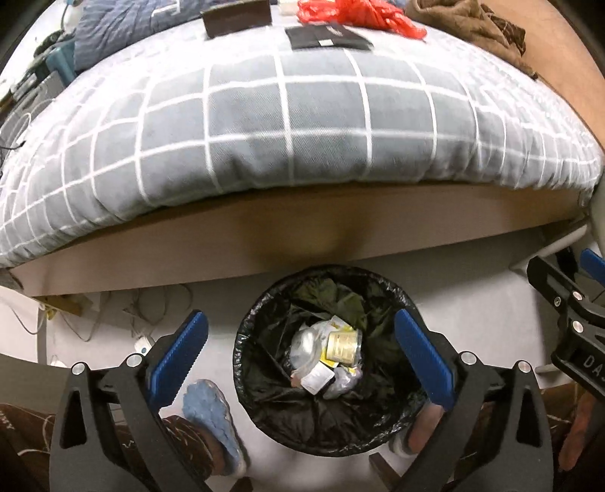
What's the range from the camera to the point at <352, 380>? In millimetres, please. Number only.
436
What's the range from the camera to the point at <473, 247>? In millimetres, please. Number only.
615
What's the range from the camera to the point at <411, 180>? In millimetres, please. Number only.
160
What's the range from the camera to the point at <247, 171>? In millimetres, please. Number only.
133
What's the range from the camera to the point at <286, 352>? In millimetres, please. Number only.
488
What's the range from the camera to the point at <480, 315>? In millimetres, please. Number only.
524
